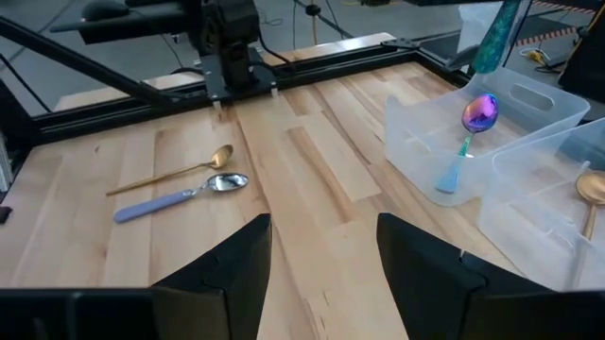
Q: Suppose a grasp at the current spot misses the iridescent spoon located at (x=465, y=142). Seen from the camera, which side of the iridescent spoon located at (x=465, y=142) did the empty grasp land on, right or left?
A) left B) right
A: A)
Q: Leave the rightmost of the two items and take the other. Which one gets taken, the iridescent spoon located at (x=465, y=142) or the gold spoon located at (x=222, y=156)?
A) the iridescent spoon B) the gold spoon
A: B)
Q: Which edge of the photo, right or left, is the lilac-handled spoon located at (x=180, y=197) nearer to?
A) right B) left
A: B)
